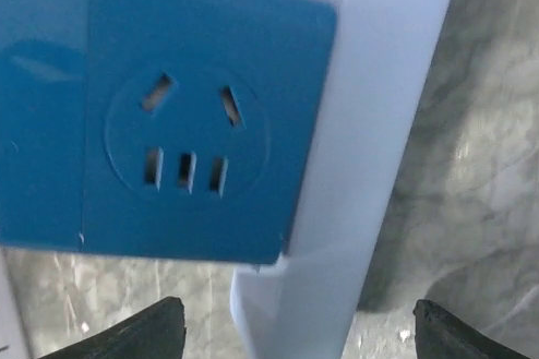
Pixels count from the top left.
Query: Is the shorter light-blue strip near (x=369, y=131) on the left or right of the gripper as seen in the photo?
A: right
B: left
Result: A: right
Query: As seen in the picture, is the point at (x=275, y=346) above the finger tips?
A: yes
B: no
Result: B: no
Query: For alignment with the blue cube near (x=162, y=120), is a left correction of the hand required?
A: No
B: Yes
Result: B: Yes
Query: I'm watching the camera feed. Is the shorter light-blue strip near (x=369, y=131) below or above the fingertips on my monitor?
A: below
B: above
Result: B: above
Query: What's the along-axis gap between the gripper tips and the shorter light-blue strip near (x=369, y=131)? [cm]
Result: 0.7 cm
